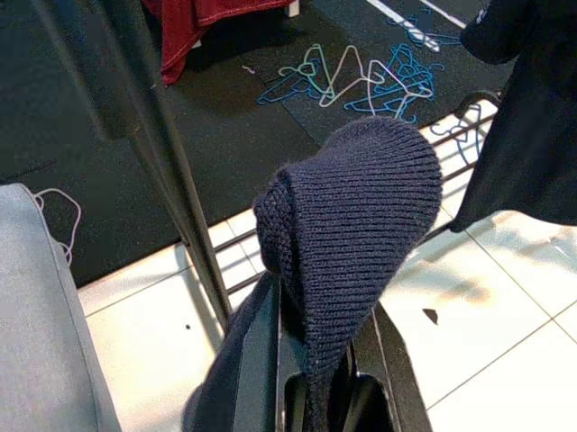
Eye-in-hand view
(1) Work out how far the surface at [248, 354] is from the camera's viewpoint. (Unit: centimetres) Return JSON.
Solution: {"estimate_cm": 6.7}
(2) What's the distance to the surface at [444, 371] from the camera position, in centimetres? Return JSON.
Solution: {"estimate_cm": 80.5}
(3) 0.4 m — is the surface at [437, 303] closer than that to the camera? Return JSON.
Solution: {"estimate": false}
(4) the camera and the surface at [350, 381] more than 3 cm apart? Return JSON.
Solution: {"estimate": true}
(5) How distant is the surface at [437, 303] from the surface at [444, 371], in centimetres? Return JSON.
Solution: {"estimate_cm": 15.6}
